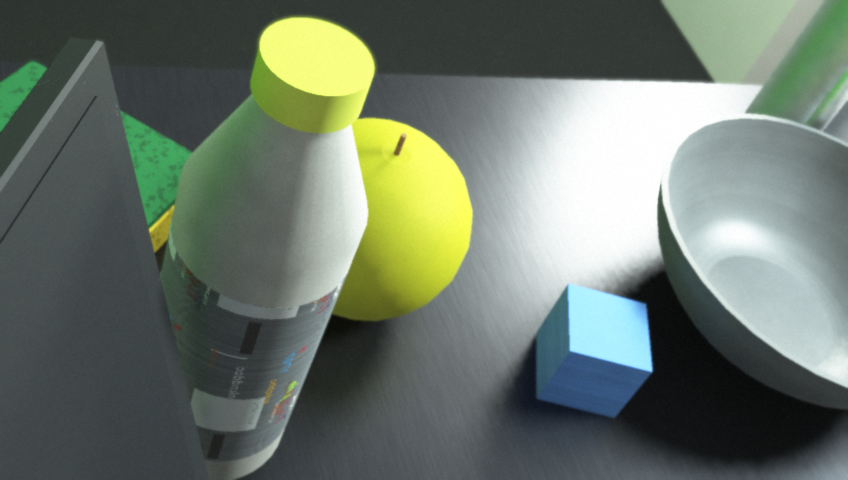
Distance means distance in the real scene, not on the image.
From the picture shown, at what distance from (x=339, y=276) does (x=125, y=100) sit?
223 millimetres

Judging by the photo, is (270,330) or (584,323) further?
(584,323)

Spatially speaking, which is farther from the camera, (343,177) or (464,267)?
(464,267)

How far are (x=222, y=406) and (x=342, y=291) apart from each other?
79 mm

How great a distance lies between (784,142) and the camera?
1.794 ft

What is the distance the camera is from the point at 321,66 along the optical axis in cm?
26.8

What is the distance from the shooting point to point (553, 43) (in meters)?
2.24

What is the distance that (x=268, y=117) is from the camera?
27.3 cm

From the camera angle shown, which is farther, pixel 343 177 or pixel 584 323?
pixel 584 323

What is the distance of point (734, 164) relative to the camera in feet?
1.79

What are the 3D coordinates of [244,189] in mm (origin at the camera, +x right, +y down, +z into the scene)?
(-48, -13, 282)

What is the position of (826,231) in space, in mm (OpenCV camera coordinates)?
(211, -4, 554)

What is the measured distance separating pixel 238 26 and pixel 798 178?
1.55 meters

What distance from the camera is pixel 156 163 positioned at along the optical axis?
429 mm

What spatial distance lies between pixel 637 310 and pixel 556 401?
52 millimetres

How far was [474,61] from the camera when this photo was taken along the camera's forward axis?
2.11 metres

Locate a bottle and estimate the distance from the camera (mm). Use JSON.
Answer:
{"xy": [267, 239], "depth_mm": 286}

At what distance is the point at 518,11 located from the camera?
2.28 m
